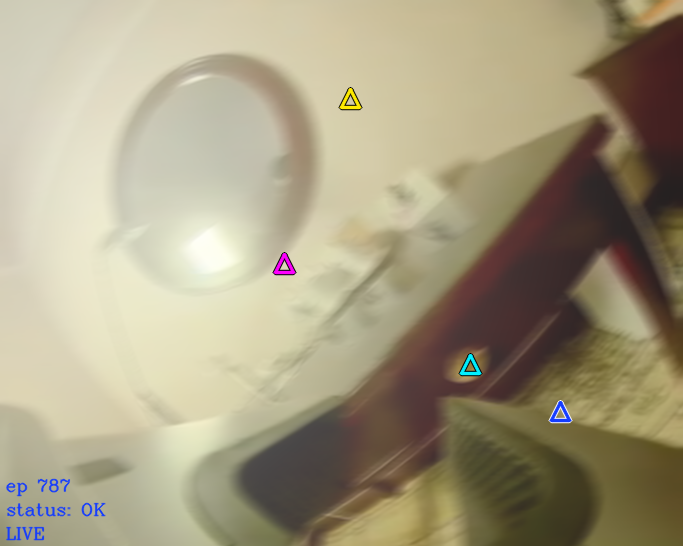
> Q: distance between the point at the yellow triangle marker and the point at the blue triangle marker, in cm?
About 119.9 cm, straight-line.
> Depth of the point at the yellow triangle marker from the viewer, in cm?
The point at the yellow triangle marker sits about 70.0 cm away.
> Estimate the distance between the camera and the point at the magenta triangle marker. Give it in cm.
Estimated at 83.4 cm.
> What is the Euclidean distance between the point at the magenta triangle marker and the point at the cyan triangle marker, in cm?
roughly 68.1 cm
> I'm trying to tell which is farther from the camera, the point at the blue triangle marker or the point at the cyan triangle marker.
The point at the blue triangle marker, it's more distant.
